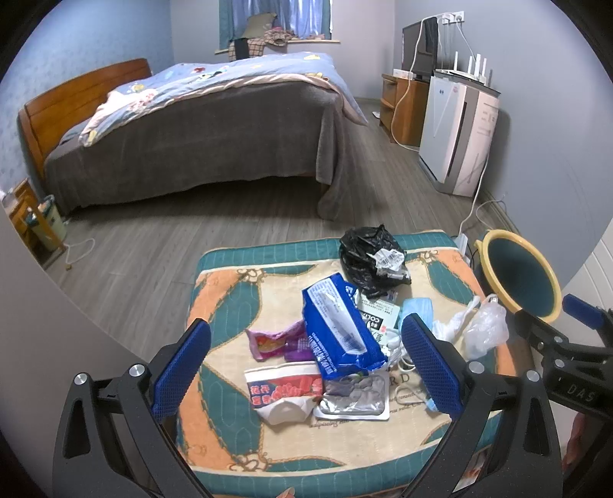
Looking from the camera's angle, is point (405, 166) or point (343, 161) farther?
point (405, 166)

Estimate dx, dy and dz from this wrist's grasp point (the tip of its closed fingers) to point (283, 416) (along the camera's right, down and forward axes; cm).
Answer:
(-2.8, 15.6, 9.7)

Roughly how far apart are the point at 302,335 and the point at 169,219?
887 millimetres

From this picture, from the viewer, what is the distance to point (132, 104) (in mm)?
688

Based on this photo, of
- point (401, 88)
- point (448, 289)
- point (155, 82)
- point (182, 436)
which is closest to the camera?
point (182, 436)

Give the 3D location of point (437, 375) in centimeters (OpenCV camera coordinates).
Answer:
(4.9, 4.5, 7.0)

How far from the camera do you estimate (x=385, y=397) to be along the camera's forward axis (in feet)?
0.835

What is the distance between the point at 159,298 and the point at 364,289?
2.062ft

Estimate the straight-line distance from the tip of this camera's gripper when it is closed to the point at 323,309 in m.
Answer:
0.165

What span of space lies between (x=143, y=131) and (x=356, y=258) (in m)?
0.972

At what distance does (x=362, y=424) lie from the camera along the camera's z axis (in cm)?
23.2

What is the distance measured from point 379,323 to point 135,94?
1.460 metres

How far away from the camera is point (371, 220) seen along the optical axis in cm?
87.1

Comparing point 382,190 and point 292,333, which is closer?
point 292,333

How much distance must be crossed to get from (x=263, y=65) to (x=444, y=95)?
0.830 metres

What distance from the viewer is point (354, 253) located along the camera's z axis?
37.3 centimetres

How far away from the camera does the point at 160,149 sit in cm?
75.9

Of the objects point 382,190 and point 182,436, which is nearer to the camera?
point 182,436

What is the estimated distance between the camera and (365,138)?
1.525 m

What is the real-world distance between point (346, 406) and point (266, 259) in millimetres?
275

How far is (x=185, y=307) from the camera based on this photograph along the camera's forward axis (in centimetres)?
61.7

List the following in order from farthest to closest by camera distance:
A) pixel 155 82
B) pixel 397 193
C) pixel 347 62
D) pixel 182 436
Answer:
pixel 347 62 → pixel 155 82 → pixel 397 193 → pixel 182 436

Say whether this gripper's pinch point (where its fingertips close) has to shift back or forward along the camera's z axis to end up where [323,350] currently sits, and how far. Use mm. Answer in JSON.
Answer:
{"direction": "forward", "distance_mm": 131}

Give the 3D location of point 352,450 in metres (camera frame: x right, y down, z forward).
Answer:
(0.055, 0.239, 0.208)

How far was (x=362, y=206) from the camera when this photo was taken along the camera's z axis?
0.932 metres

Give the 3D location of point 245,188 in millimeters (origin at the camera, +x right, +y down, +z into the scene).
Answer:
(-283, -297, 1035)

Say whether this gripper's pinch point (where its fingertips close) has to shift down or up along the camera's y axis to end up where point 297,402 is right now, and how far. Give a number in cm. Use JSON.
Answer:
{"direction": "down", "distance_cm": 13.3}
